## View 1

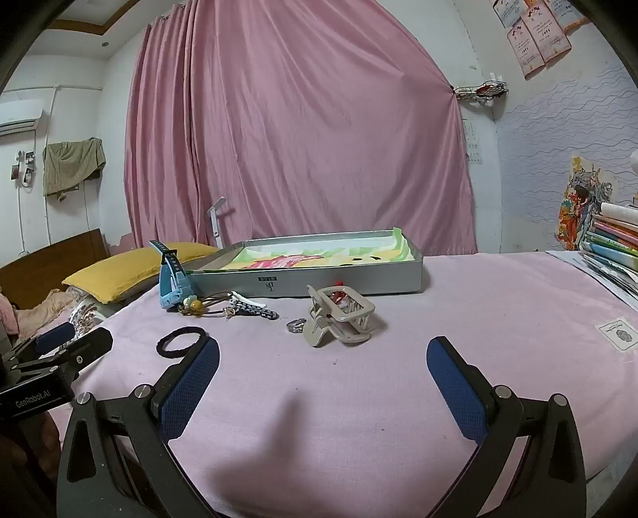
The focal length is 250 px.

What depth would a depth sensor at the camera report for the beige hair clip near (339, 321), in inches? Around 7.2 inches.
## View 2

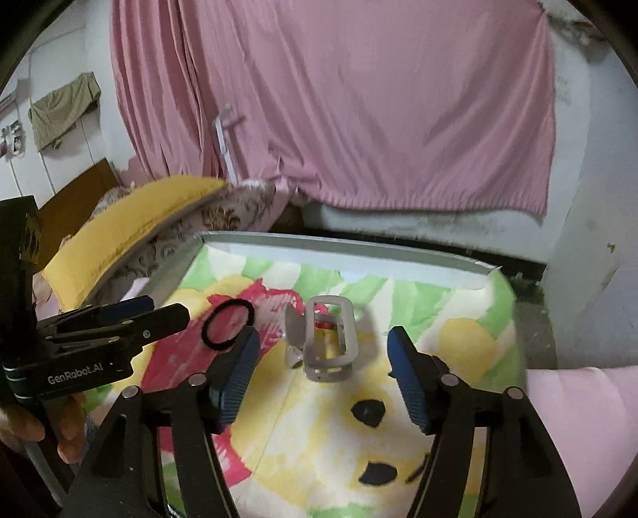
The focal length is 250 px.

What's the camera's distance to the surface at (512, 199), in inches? Around 30.7 inches.
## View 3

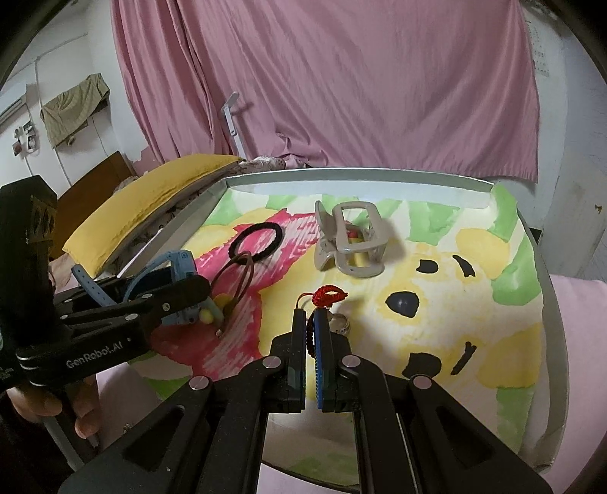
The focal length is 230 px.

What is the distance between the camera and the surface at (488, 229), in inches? Around 6.4 inches.
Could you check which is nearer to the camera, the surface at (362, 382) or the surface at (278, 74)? The surface at (362, 382).
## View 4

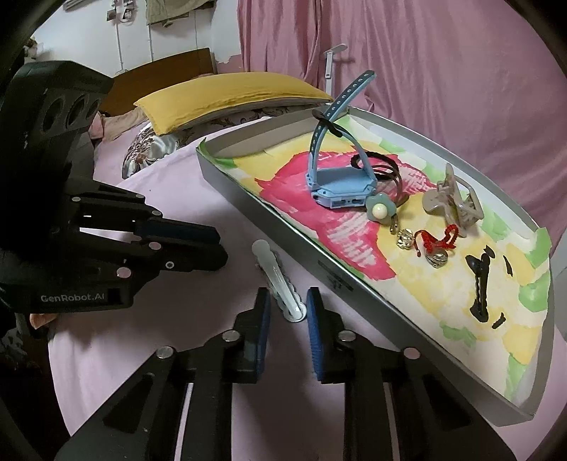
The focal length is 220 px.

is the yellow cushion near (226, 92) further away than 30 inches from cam No.
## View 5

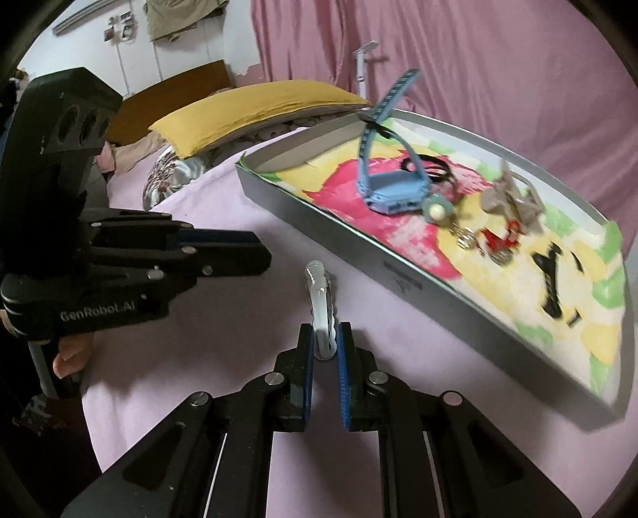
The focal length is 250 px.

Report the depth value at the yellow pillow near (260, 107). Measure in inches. Around 19.6 inches.
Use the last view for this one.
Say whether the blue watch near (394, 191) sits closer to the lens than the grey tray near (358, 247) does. No.
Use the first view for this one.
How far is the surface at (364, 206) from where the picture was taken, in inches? Around 50.0 inches.
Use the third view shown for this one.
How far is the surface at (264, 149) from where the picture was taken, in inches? Around 47.5 inches.
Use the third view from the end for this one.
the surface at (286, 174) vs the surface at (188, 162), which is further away The surface at (188, 162).
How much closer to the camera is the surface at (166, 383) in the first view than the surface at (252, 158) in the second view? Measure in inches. 42.5 inches.
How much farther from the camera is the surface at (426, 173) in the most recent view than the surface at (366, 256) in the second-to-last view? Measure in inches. 1.0 inches.
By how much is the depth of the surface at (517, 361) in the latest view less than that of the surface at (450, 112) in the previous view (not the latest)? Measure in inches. 22.7 inches.
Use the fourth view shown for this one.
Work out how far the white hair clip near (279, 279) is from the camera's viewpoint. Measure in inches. Around 5.1 inches.
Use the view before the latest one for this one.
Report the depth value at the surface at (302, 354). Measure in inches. Around 4.2 inches.
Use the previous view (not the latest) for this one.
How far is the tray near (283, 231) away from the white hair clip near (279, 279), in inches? Around 1.2 inches.
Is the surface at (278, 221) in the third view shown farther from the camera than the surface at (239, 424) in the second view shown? Yes.
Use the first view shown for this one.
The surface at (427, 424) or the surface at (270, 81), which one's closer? The surface at (427, 424).
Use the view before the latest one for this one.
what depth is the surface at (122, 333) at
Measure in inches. Around 4.1 inches.
